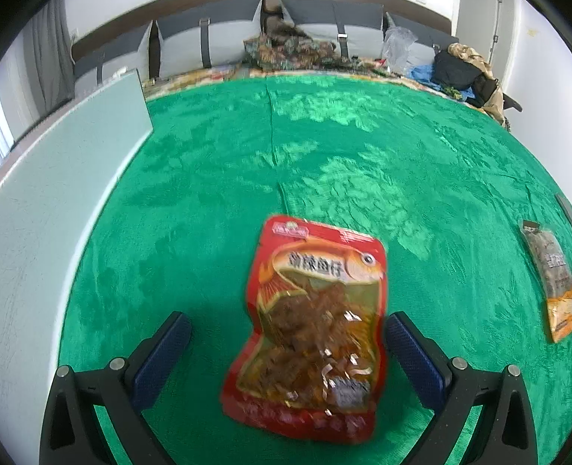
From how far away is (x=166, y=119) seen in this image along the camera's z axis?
28.9cm

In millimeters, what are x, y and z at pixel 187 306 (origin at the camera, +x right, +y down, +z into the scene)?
(-55, 40, 114)

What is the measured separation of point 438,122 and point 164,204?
411 mm

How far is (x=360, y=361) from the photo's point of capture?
9.2cm

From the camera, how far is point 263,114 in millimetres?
267

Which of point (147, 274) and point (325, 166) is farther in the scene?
point (325, 166)

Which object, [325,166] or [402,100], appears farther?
[402,100]

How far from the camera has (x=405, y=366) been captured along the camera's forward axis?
0.08m

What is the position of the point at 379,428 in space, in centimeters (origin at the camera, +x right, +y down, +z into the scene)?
(4.4, 9.1, 7.2)

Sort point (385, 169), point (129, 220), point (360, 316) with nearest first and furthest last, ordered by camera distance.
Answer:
point (360, 316) < point (129, 220) < point (385, 169)

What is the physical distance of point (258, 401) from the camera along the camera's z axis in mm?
82

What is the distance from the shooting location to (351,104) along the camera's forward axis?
0.976ft

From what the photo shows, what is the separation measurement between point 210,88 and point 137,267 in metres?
0.40

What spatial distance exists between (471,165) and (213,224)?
30.2 centimetres

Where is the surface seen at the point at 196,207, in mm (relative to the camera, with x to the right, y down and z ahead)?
(-67, -20, 162)

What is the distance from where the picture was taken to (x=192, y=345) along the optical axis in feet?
0.33

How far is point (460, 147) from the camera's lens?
0.794ft

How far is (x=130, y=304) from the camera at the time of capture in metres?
0.11

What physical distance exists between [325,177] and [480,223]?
150 mm

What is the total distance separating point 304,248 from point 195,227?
0.08 meters

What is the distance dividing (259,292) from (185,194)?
0.11 m

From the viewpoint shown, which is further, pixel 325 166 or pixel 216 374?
pixel 325 166

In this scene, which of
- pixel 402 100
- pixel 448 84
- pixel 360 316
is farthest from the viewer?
pixel 448 84
